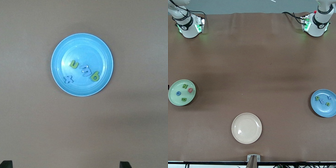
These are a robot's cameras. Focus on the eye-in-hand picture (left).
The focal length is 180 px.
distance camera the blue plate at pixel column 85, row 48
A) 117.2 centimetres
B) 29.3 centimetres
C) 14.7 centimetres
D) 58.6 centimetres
D
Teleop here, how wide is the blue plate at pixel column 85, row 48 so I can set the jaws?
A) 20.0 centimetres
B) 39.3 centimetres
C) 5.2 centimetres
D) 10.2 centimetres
A
